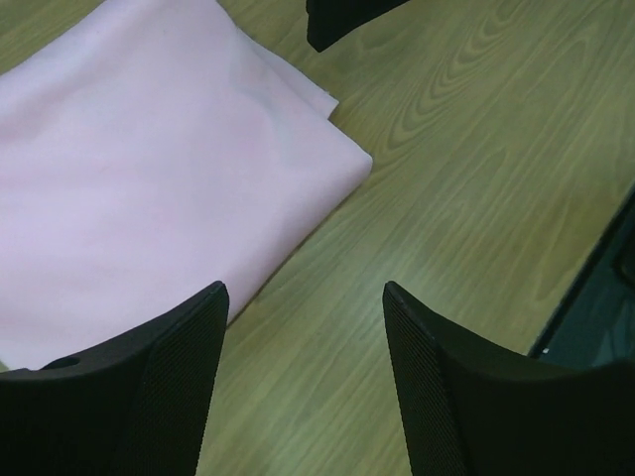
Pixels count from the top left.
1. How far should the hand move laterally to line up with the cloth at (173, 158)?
left by 0.086m
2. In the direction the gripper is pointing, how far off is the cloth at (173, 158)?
around 0.116m
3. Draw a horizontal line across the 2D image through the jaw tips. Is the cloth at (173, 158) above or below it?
above
